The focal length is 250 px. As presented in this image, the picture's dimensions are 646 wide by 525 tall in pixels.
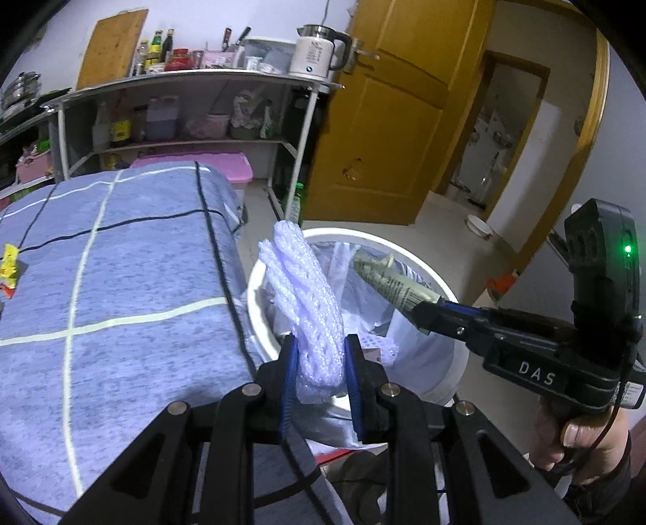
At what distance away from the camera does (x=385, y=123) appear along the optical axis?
1.04 metres

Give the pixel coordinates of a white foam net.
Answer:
(306, 299)

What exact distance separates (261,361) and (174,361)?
67mm

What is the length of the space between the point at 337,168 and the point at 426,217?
1.05m

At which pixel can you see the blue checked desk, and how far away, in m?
(120, 283), 0.179 m

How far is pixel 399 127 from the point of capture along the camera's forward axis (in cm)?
107.1

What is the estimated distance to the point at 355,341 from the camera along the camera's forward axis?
4.32 inches

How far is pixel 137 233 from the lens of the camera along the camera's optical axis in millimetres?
231

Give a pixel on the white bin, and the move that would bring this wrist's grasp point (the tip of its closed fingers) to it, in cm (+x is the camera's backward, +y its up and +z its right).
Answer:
[415,258], offset (-19.6, 6.2, 13.3)

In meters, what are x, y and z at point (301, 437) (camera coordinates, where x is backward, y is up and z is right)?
(-0.147, -0.111, -0.013)

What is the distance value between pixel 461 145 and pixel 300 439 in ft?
9.93

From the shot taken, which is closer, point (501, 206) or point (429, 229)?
point (429, 229)

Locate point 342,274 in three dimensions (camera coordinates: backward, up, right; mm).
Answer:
(-356, 5, 33)

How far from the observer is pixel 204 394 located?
0.14m

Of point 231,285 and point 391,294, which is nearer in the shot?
point 391,294

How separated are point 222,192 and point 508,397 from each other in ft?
4.28

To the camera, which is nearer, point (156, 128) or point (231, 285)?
point (231, 285)

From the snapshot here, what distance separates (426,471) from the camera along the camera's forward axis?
4.2 cm

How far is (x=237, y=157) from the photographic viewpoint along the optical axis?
0.97 m

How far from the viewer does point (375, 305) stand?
1.267 ft
